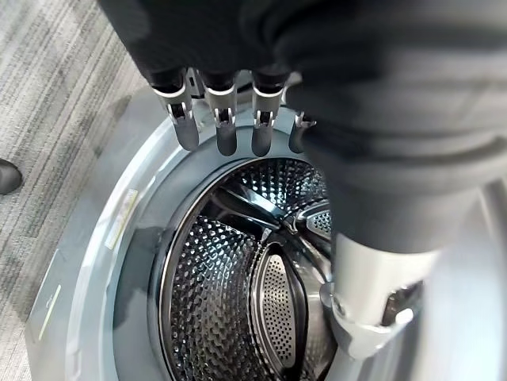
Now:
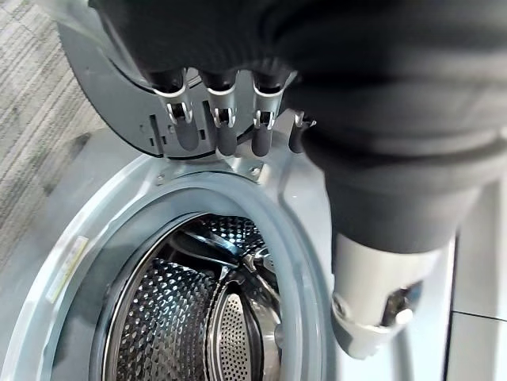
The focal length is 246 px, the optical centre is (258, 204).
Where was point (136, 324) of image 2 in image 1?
[185, 276]
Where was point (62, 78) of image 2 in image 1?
[99, 38]
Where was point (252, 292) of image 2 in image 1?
[294, 253]
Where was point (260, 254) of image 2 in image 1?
[302, 215]
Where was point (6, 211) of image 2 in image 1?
[63, 172]
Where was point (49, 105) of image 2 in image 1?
[91, 67]
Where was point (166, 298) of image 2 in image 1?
[211, 254]
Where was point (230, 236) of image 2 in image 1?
[272, 196]
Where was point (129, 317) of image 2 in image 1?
[179, 269]
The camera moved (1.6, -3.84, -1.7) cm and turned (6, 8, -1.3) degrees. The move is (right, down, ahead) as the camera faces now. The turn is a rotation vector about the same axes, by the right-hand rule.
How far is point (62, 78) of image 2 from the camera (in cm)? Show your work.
Match in image 1: (99, 38)
Lens distortion: small
Without the rotation = (99, 38) rotated by (-6, -8, 1.3) degrees = (62, 55)
Disparity in y = 55 − 78 = -23 px
Pixels from centre = 55 − 204 = -149 px
Depth = (focal length × move down − pixels from centre × move ahead) / disparity = (246 × (-3.84) − (-149) × (-1.7)) / (-23) = (-944.64 − 253.3) / (-23) = -1197.94 / (-23) = 52.1 cm
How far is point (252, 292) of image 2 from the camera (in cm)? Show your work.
Match in image 1: (294, 253)
Lens distortion: small
Without the rotation = (294, 253) rotated by (-6, -8, 1.3) degrees = (258, 280)
Disparity in y = 280 − 292 = -12 px
Pixels from centre = 280 − 204 = 76 px
Depth = (focal length × move down − pixels from centre × move ahead) / disparity = (246 × (-3.84) − 76 × (-1.7)) / (-12) = (-944.64 − (-129.2)) / (-12) = -815.44 / (-12) = 68.0 cm
